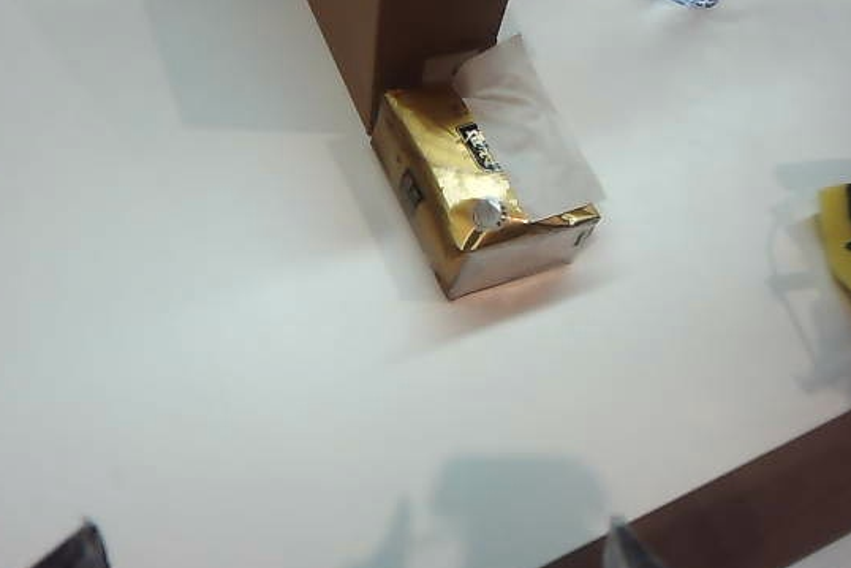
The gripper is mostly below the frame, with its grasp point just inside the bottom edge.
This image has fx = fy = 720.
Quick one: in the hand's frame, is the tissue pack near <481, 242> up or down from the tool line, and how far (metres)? Down 0.118 meters.
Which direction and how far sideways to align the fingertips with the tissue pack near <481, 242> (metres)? Right 0.041 meters.
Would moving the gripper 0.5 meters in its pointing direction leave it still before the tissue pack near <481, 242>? No.
